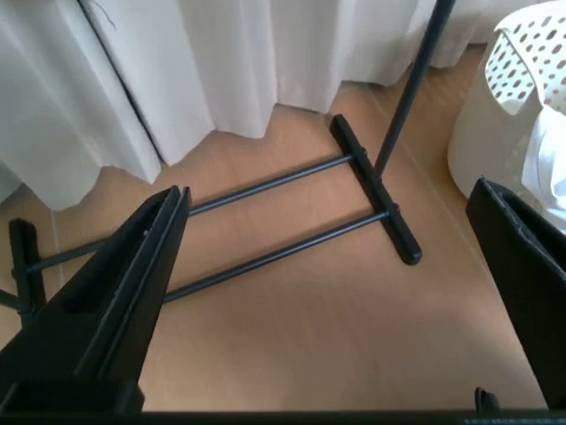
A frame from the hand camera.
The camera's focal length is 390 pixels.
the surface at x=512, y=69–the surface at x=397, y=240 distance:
0.458 metres
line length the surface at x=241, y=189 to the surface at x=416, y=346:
0.493 metres
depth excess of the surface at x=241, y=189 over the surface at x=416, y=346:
0.152 metres
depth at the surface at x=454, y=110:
0.987 metres
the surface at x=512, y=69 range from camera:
0.825 metres
